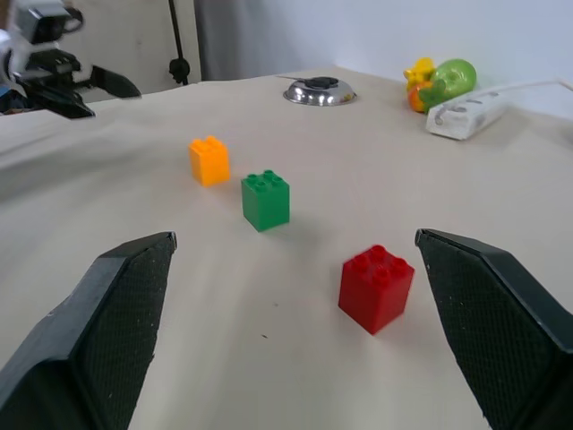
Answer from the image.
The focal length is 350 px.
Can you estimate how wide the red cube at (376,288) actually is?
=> About 2.0 inches
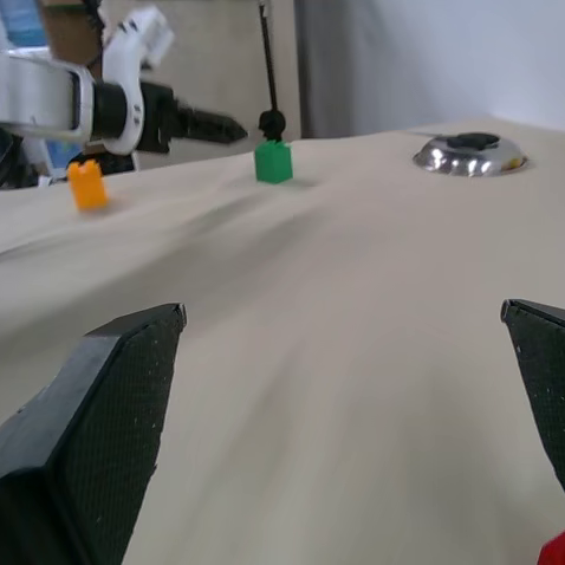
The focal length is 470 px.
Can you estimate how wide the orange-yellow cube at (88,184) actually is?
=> About 1.4 inches
